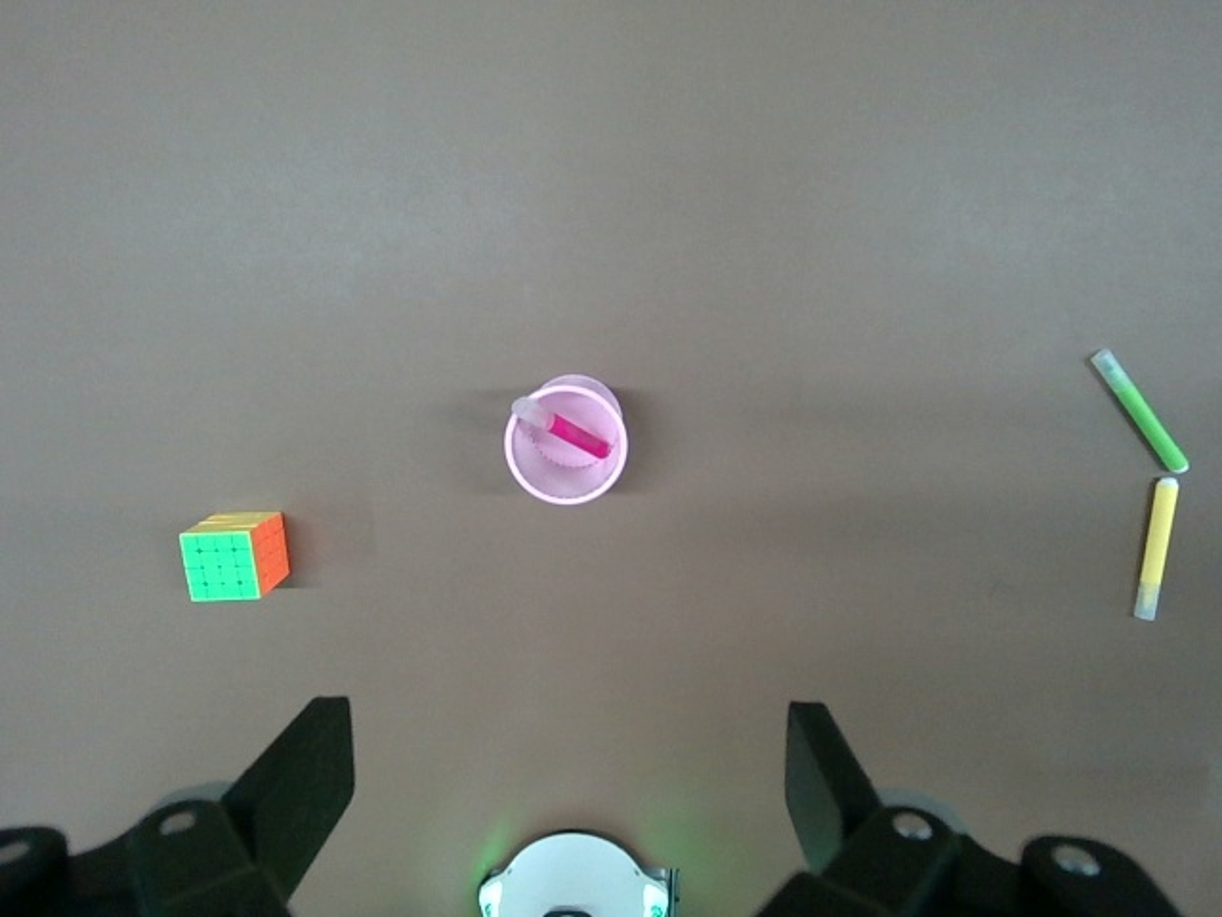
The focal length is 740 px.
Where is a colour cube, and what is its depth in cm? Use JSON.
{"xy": [235, 554], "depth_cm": 60.5}
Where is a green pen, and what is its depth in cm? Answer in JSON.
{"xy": [1104, 362], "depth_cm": 62.2}
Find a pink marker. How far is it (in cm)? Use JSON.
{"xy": [527, 409], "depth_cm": 54.6}
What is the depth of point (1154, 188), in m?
0.596
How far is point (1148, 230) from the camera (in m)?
0.604
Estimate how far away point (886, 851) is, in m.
0.099
